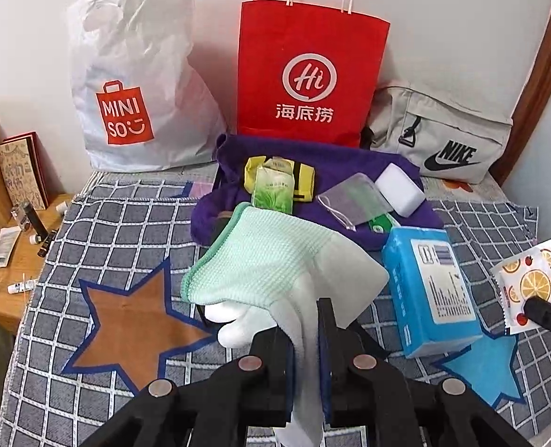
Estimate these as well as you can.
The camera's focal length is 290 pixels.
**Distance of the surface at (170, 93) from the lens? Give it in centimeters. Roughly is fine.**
It's 34 cm away.

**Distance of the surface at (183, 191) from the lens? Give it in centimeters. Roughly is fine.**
It's 44 cm away.

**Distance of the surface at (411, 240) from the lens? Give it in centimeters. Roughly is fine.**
It's 33 cm away.

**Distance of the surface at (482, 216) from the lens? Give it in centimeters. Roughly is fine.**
It's 47 cm away.

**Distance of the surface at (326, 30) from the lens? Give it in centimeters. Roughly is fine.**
It's 36 cm away.

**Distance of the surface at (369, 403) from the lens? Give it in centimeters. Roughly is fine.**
It's 6 cm away.

